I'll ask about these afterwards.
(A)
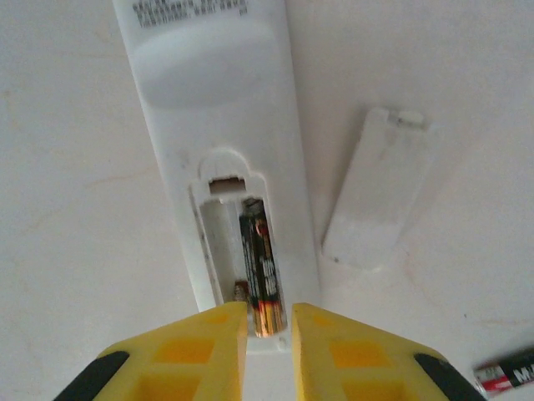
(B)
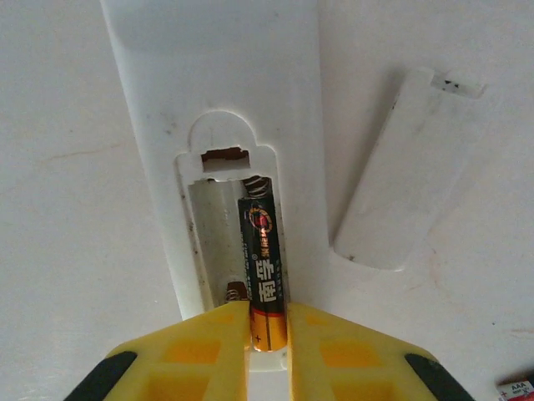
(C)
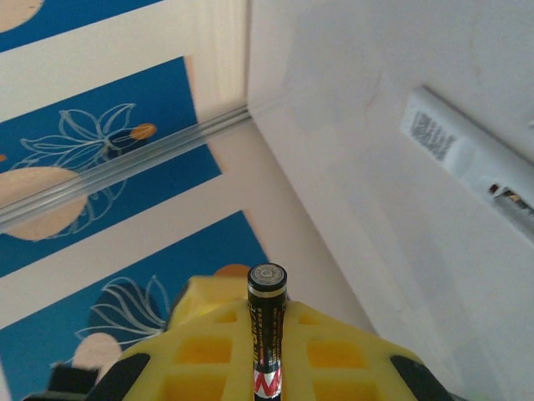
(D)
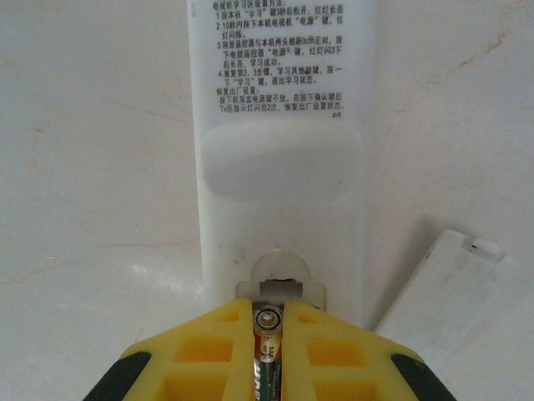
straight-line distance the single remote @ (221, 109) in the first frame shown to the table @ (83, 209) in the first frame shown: 82 millimeters
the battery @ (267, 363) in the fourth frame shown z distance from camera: 93 millimeters
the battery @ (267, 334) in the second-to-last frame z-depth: 85 millimeters
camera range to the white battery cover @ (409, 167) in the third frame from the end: 90 millimeters
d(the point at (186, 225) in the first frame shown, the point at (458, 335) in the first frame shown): 122 millimeters
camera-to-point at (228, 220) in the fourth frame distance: 89 millimeters
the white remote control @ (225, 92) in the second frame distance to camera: 74 millimeters
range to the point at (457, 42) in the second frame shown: 83 millimeters
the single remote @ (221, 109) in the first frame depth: 96 millimeters
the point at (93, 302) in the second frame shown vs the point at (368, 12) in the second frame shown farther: the point at (93, 302) in the second frame shown
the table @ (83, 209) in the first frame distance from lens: 138 millimeters
